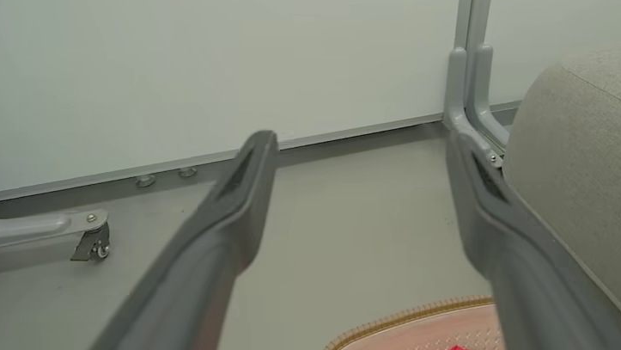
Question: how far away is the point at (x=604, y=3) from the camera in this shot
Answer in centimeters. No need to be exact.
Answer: 86cm

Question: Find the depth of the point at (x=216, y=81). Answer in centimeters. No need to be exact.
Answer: 78cm

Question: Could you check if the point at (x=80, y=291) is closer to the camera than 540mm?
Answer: no

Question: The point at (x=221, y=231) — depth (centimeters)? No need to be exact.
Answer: 8cm

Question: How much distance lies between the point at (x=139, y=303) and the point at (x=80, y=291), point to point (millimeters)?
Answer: 763mm

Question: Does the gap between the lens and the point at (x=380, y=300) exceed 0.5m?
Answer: yes

